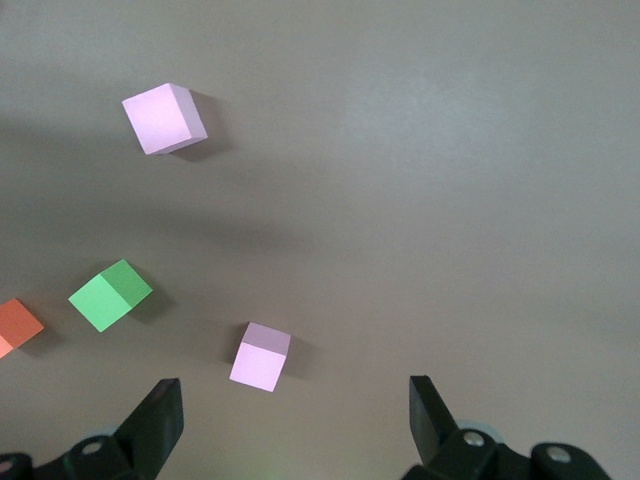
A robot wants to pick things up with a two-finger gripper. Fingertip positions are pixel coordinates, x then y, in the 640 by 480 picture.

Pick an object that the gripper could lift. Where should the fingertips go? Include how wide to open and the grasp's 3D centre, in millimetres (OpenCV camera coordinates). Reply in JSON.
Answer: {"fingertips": [[233, 345], [289, 364]], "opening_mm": 82, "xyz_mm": [-85, 159, 540]}

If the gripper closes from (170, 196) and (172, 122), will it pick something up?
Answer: No

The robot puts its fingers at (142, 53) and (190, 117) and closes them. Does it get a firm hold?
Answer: No

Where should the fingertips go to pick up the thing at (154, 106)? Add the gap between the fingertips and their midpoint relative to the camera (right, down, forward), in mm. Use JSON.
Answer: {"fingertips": [[148, 87], [186, 151]], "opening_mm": 81, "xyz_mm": [-183, -144, 455]}

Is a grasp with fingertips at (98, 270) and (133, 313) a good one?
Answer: Yes

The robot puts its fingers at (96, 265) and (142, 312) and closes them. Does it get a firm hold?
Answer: Yes

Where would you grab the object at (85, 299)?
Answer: [[92, 274], [135, 311]]

